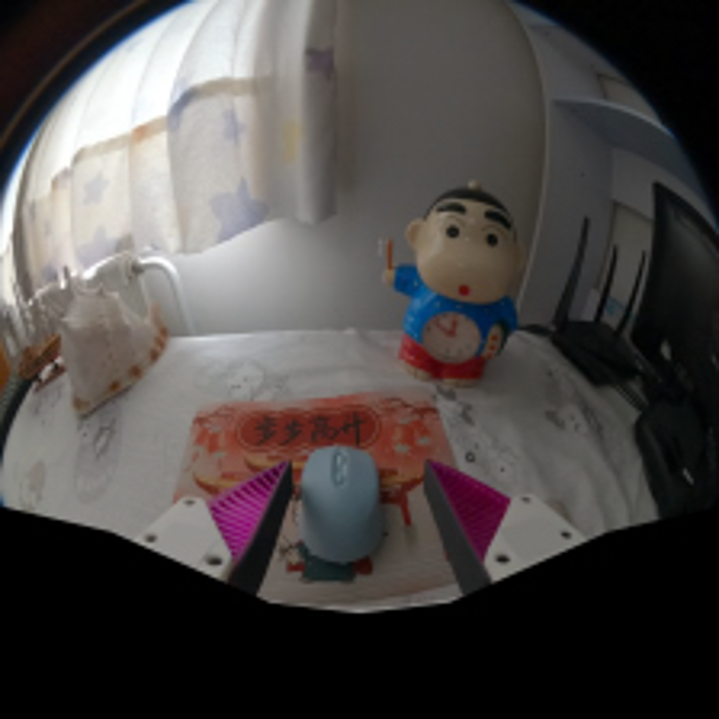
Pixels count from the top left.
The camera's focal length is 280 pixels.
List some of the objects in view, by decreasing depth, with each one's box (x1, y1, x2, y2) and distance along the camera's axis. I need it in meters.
- cartoon boy figurine: [382, 183, 526, 385], 0.265 m
- light blue computer mouse: [299, 446, 385, 562], 0.170 m

